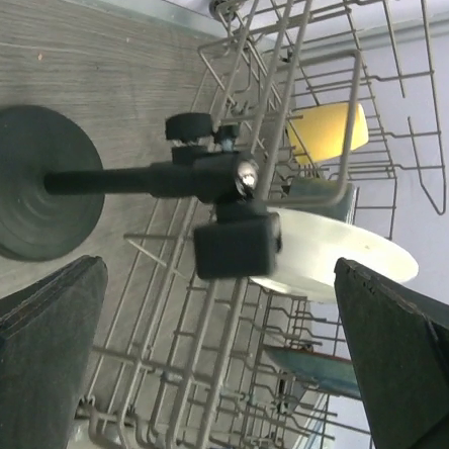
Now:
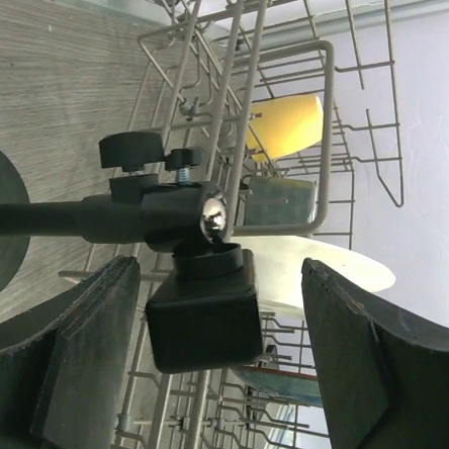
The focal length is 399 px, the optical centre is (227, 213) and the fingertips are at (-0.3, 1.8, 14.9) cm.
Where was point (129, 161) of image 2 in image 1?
[187, 133]
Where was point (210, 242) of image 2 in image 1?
[242, 195]
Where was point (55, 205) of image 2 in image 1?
[127, 171]
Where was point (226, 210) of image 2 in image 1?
[257, 176]
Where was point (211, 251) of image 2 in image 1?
[243, 201]
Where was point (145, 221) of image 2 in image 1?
[195, 179]
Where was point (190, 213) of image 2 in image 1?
[228, 171]
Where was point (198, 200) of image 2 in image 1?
[235, 162]
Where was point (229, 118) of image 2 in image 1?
[270, 113]
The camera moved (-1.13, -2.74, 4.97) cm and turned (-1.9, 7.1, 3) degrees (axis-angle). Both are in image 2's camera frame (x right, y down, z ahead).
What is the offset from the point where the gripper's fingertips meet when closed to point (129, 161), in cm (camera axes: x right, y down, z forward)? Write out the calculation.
Match in image 1: (187, 133)
Lens distortion: small
Corrected for the turn = (187, 133) rotated by (1.9, -7.1, -3) degrees = (131, 121)
Shift in y = 121 - 161 = -40 px
Pixels from centre = 121 - 213 = -92 px
Depth = (focal length * move down - pixels from centre * move ahead) / shift = (399 * (-2.74) - (-92) * 4.97) / (-40) = (-1093.26 - (-457.24)) / (-40) = -636.02 / (-40) = 15.9 cm
Right of the camera = (x - centre x) * depth / focal length = (129 - 227) * 15.9 / 399 = -3.9 cm
Down from the camera = (y - centre y) * depth / focal length = (161 - 213) * 15.9 / 399 = -2.1 cm
From the fingertips = (right, down, depth) - fingertips = (-3.9, -2.1, 15.9) - (-0.3, 1.8, 14.9) = (-3.6, -3.9, 1.0) cm
Is that point where the fingertips would close? no
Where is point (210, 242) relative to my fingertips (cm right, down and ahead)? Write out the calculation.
Match in image 1: (242, 195)
Lens distortion: small
Corrected for the turn = (242, 195) rotated by (1.9, -7.1, -3) degrees = (191, 182)
Shift in y = 182 - 242 = -60 px
Pixels from centre = 182 - 213 = -31 px
Depth = (focal length * move down - pixels from centre * move ahead) / shift = (399 * (-2.74) - (-31) * 4.97) / (-60) = (-1093.26 - (-154.07)) / (-60) = -939.19 / (-60) = 15.7 cm
Right of the camera = (x - centre x) * depth / focal length = (210 - 227) * 15.7 / 399 = -0.7 cm
Down from the camera = (y - centre y) * depth / focal length = (242 - 213) * 15.7 / 399 = 1.1 cm
From the fingertips = (right, down, depth) - fingertips = (-0.7, 1.1, 15.7) - (-0.3, 1.8, 14.9) = (-0.4, -0.7, 0.8) cm
Is that point where the fingertips would close? maybe
